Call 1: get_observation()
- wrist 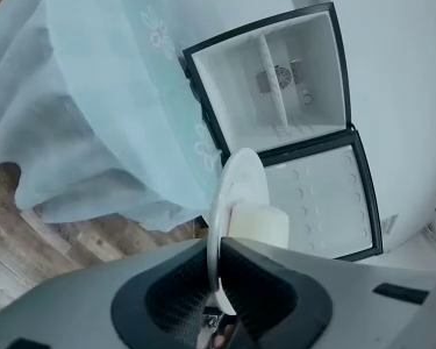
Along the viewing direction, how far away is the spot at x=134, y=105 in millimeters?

Approximately 249 mm.

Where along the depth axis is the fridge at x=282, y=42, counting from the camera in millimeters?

Approximately 515 mm.

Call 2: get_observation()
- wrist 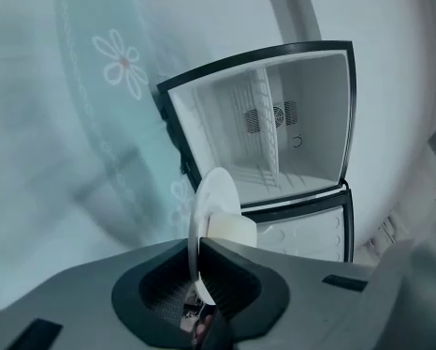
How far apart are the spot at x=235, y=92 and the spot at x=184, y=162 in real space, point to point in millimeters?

Approximately 288 mm.

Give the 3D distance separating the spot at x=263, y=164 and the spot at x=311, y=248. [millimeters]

Approximately 334 mm.

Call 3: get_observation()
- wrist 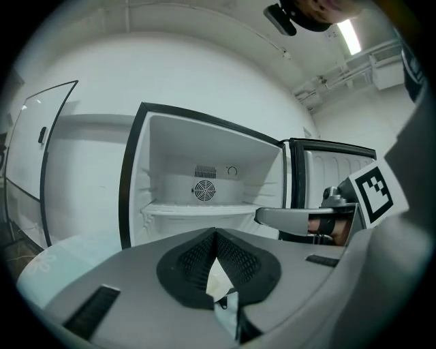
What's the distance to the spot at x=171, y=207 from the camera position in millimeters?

Approximately 225 mm.

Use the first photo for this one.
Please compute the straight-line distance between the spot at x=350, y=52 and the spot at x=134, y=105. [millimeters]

Approximately 1171 mm.

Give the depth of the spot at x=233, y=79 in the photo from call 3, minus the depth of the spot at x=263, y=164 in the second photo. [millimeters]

122 mm.

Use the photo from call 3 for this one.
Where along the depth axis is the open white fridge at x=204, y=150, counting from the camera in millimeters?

Approximately 316 mm.

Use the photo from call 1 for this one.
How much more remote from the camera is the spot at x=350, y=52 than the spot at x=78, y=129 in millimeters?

Approximately 535 mm.

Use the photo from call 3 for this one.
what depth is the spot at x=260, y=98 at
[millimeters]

Approximately 746 mm.

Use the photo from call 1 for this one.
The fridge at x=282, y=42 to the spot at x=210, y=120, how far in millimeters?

Approximately 410 mm.

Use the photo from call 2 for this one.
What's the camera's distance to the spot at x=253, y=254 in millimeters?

Approximately 80 mm.

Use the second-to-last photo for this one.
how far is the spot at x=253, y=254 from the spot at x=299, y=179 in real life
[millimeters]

Approximately 440 mm.

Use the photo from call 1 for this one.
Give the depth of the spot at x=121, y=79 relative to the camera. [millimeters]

Approximately 226 mm.

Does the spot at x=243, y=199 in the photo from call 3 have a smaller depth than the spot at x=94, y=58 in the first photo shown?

No.

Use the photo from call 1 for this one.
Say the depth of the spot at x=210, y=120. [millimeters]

Approximately 541 mm.

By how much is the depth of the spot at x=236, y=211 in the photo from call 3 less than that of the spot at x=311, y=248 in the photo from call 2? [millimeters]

112 mm.

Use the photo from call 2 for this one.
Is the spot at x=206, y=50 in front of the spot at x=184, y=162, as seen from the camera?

No.

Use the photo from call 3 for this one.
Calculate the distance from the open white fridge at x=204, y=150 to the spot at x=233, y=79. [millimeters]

Approximately 820 mm.

